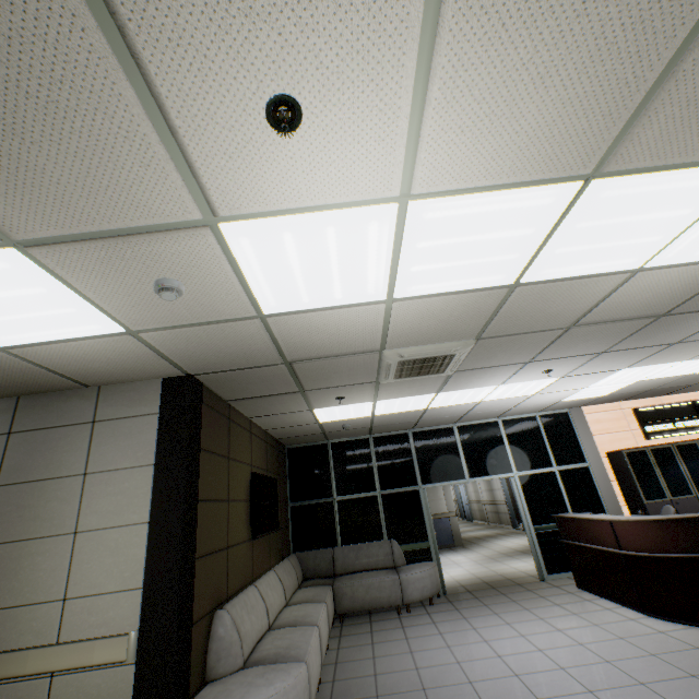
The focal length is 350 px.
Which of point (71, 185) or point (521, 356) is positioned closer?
point (71, 185)

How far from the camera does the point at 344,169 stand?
1.61m

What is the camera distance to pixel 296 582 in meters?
6.20

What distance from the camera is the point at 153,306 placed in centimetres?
241

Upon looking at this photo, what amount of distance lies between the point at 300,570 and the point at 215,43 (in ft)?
25.7

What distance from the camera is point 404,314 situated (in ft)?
9.72

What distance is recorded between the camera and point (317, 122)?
4.59ft

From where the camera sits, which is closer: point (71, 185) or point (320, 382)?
point (71, 185)

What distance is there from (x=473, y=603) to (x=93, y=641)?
5899 millimetres

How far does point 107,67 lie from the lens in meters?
1.15

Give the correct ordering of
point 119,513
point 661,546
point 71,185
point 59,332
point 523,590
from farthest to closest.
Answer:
point 523,590, point 661,546, point 119,513, point 59,332, point 71,185

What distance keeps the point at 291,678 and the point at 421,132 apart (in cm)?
412

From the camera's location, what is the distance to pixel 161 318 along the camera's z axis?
101 inches

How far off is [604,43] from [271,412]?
5.00 metres

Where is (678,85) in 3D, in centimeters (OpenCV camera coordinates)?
(136, -109, 144)

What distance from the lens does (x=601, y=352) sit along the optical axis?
4.66m

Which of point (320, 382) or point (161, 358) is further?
point (320, 382)

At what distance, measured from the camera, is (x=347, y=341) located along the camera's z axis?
332 centimetres

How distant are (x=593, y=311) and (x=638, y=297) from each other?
36cm

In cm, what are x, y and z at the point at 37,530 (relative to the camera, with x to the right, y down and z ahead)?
(-273, 158, 306)

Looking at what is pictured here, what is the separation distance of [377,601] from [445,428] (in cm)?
376

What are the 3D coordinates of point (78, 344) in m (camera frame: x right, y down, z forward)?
(-2.14, -0.04, 2.75)

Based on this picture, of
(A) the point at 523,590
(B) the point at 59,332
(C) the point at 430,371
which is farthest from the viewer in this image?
(A) the point at 523,590
